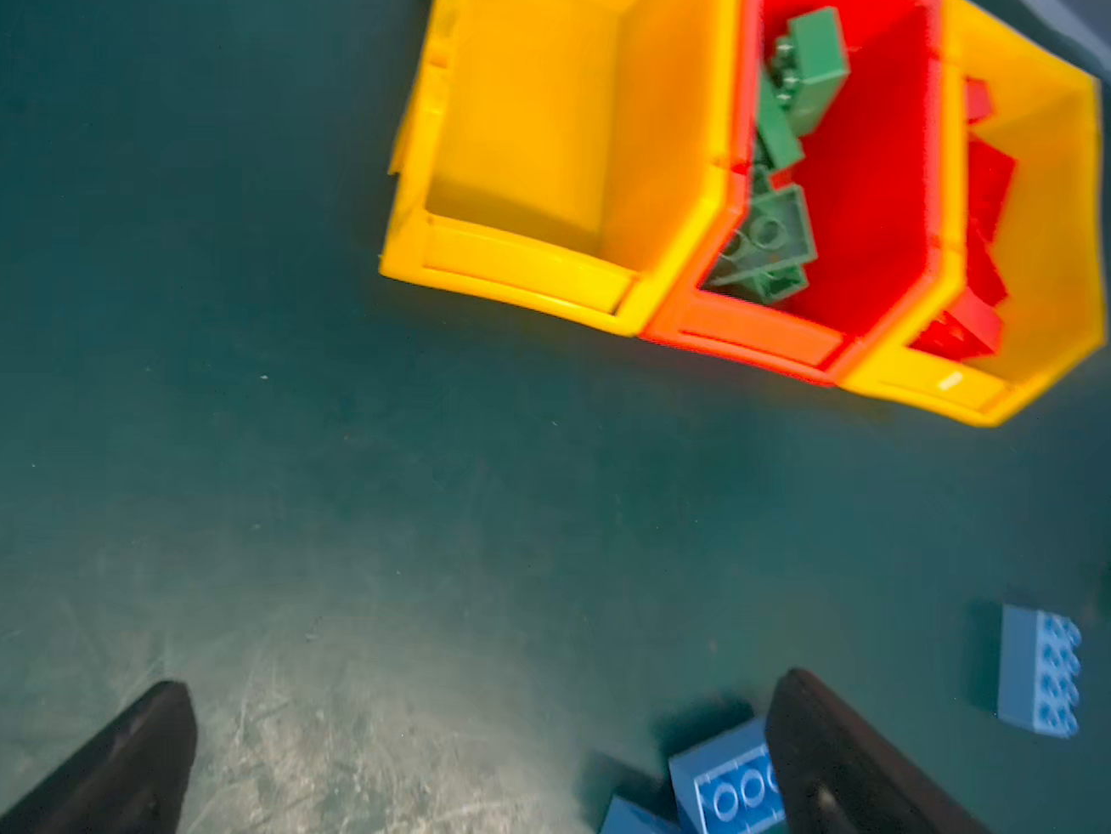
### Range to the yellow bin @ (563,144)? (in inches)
11.4

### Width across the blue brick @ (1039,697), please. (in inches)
1.8

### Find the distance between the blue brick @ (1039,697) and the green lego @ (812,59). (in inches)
14.5

